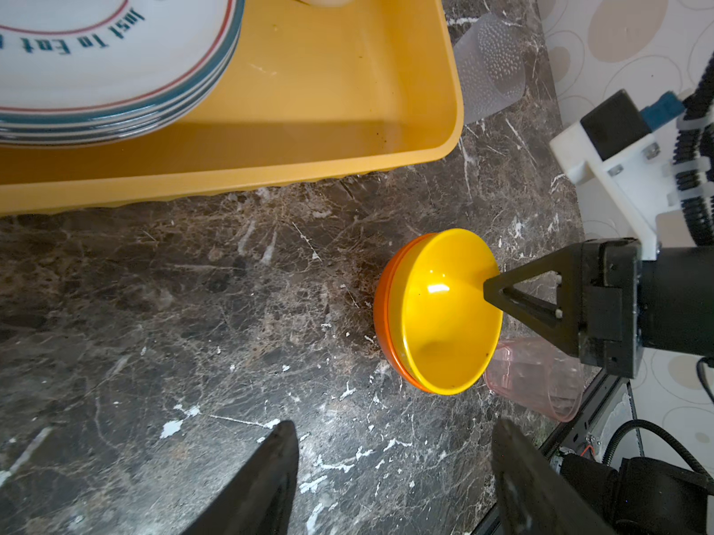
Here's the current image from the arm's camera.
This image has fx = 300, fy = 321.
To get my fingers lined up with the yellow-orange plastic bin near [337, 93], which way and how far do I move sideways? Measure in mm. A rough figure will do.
Left 44 mm.
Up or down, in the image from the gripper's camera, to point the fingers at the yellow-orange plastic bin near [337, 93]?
Up.
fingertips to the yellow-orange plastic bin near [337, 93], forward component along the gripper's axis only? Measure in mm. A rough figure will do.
227 mm.
